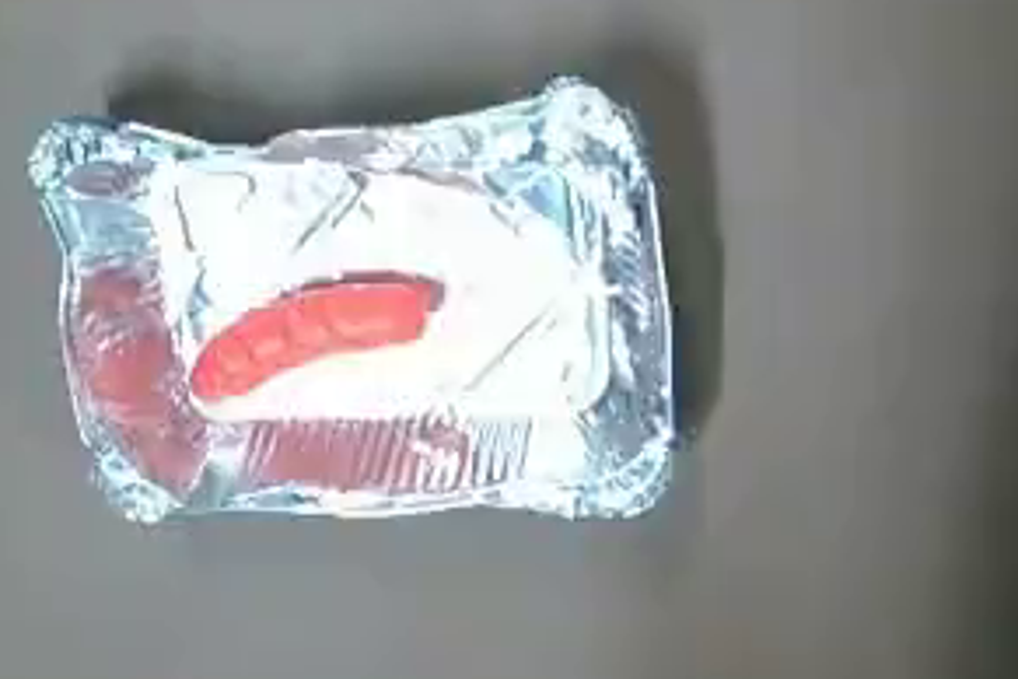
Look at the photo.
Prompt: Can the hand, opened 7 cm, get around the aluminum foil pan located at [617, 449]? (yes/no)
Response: No

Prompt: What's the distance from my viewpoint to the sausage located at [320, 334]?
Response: 52.3 cm

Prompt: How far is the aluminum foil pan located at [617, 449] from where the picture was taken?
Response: 50.1 cm

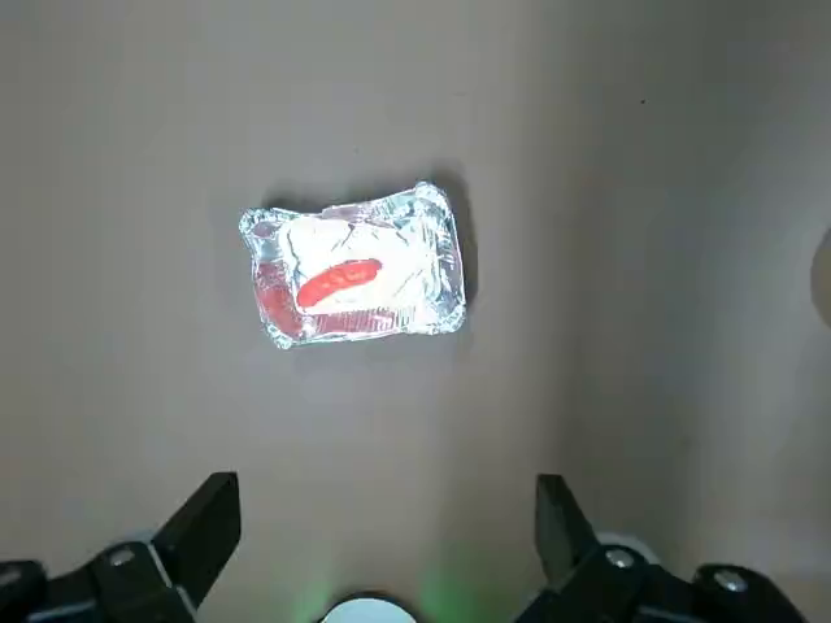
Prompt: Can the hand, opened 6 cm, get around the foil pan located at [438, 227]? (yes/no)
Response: No

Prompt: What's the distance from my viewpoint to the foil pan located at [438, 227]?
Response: 53.4 cm

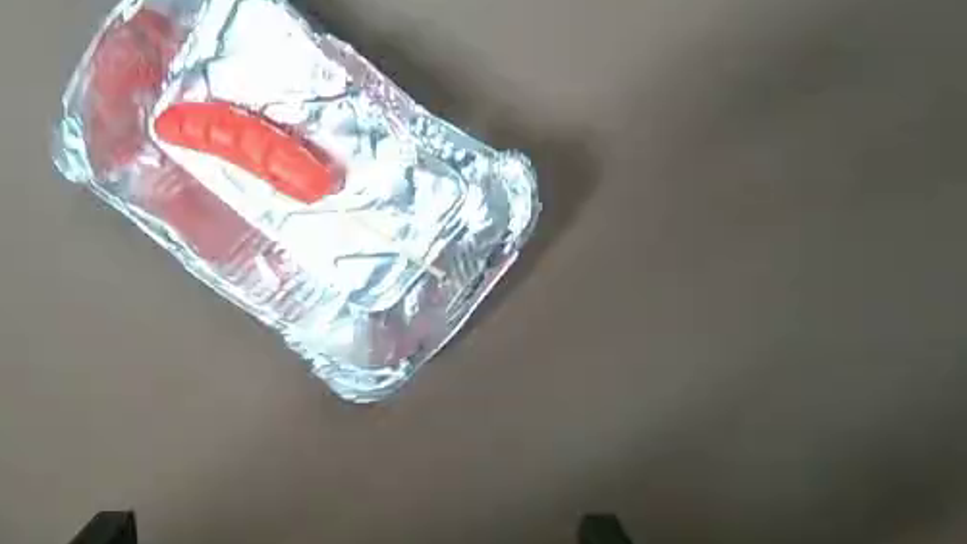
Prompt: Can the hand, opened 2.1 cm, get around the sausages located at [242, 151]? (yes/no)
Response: No

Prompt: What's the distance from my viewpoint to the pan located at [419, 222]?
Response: 39.6 cm

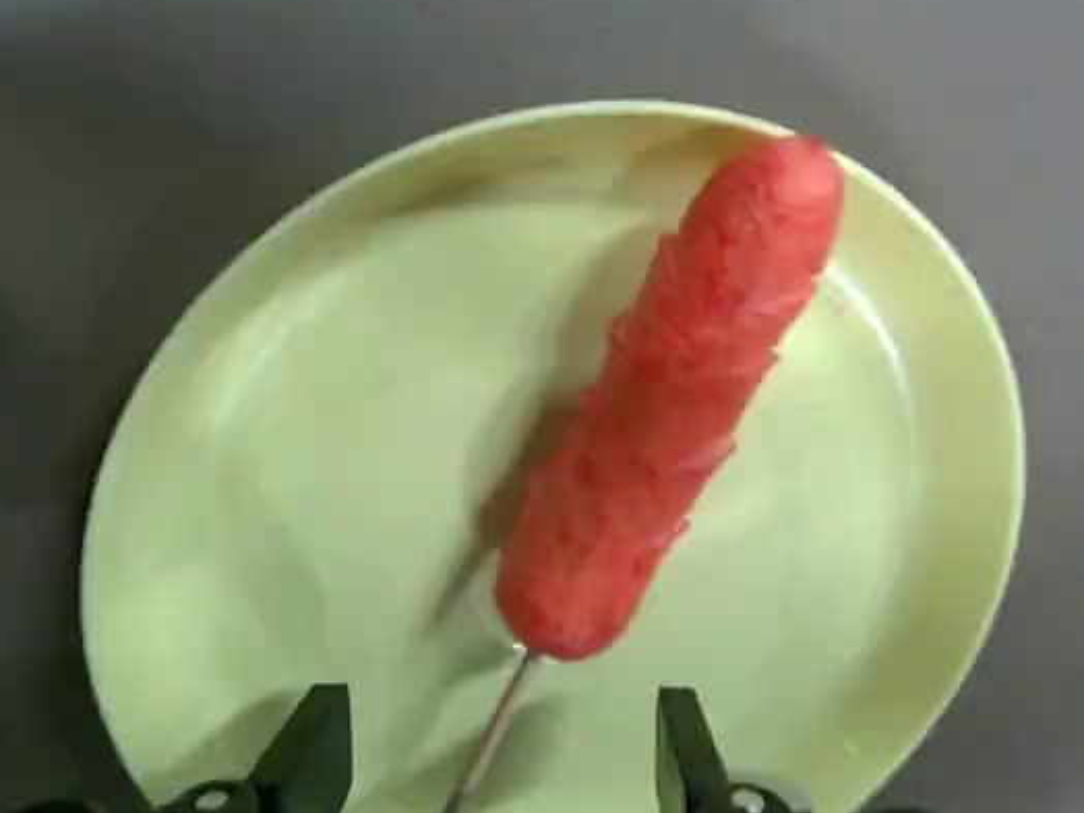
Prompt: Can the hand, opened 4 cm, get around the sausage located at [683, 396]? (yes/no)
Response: Yes

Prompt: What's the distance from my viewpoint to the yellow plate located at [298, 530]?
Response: 14.5 cm

